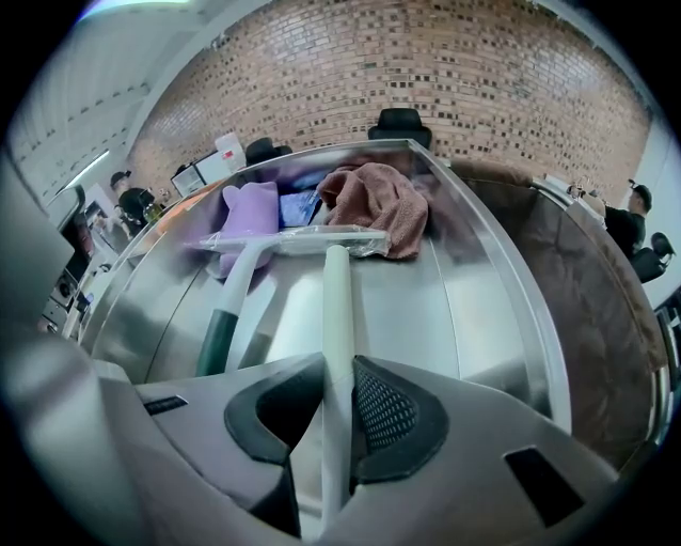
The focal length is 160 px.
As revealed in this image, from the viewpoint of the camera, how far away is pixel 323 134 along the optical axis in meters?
1.547

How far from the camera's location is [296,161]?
0.259m

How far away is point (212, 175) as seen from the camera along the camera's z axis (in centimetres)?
204.7

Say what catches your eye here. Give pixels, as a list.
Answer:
- brown cloth (374, 197)
- white handle (334, 310)
- cart (528, 322)

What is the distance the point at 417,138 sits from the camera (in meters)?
1.191

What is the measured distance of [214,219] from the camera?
9.57 inches

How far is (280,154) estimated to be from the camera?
4.215ft

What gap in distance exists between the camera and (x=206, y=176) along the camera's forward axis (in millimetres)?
2006

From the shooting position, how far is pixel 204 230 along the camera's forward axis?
226 mm
